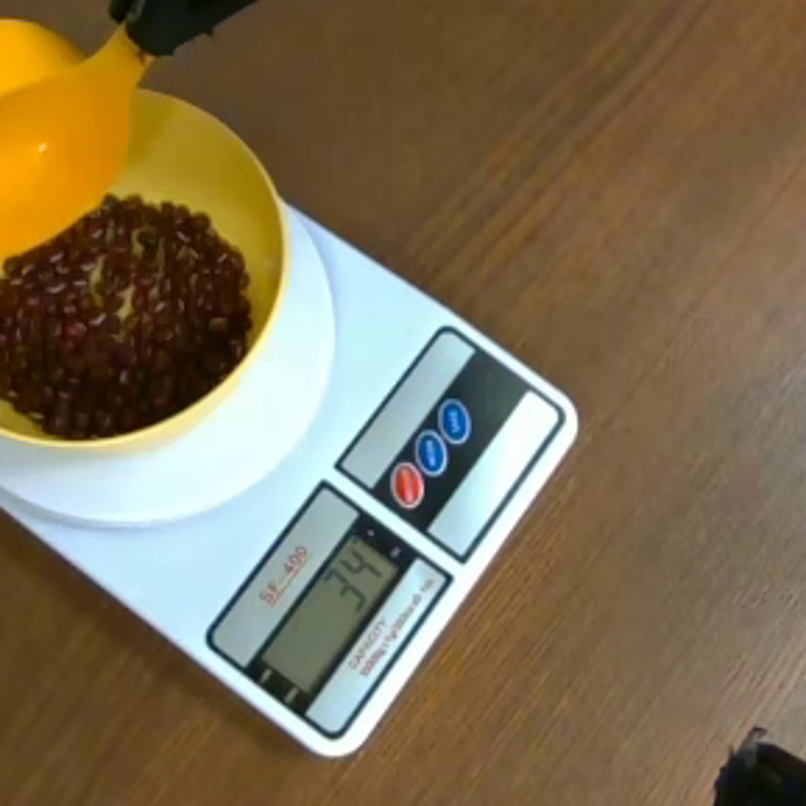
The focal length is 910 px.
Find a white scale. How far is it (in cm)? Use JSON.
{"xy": [297, 534], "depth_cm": 30.9}
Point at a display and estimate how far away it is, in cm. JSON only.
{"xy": [352, 584], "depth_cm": 30.7}
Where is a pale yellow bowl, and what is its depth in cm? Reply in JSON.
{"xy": [191, 165], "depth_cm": 30.2}
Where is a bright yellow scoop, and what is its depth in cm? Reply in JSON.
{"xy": [1, 118], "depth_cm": 22.8}
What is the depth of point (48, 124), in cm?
23.7
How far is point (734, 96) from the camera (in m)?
0.383
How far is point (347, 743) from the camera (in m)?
0.296
